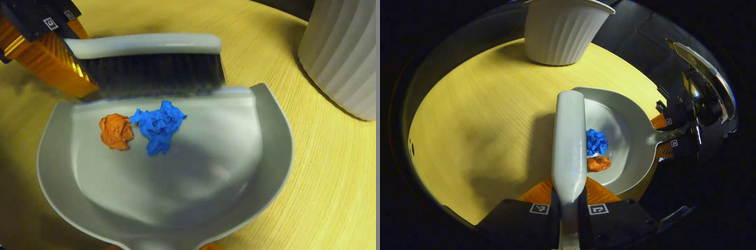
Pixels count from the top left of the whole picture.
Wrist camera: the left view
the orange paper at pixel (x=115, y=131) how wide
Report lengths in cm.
The orange paper at pixel (x=115, y=131): about 2.7 centimetres.

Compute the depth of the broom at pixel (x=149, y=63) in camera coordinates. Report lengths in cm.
The camera is 15.4 centimetres from the broom at pixel (x=149, y=63).

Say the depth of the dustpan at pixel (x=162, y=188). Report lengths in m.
I'd estimate 0.150 metres.

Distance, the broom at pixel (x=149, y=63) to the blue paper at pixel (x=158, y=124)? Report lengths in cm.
Close to 5.8 centimetres.

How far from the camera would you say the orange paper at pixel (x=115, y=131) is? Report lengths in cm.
About 16.6 centimetres.

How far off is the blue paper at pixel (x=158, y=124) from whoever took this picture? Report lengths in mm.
Estimated at 165 millimetres.

